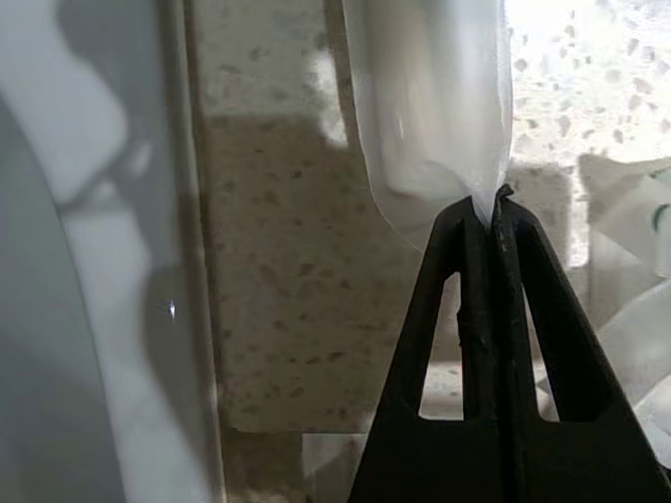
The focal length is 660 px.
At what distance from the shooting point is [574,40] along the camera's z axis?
14.1cm

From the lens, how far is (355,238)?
0.165m

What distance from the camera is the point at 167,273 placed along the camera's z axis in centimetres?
42.5

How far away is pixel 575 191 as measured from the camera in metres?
0.155

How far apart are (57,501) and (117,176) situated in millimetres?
754

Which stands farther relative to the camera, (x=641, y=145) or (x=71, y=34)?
(x=71, y=34)

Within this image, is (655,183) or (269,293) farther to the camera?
(269,293)

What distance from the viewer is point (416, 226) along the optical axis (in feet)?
0.483

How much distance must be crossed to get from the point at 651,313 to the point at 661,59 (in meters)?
0.059

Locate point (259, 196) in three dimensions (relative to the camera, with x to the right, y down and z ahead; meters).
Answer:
(-0.018, -0.013, 0.163)

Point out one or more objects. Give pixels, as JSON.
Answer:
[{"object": "long clear-wrapped stick", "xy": [425, 41]}]

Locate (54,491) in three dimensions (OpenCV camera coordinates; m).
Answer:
(-0.393, 0.342, 0.995)

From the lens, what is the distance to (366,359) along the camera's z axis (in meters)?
0.179

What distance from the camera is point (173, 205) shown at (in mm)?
410

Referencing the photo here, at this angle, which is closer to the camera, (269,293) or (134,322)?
(269,293)

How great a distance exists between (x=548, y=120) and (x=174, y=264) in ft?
1.028

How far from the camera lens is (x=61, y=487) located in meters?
0.988

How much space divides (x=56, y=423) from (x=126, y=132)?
2.339 ft
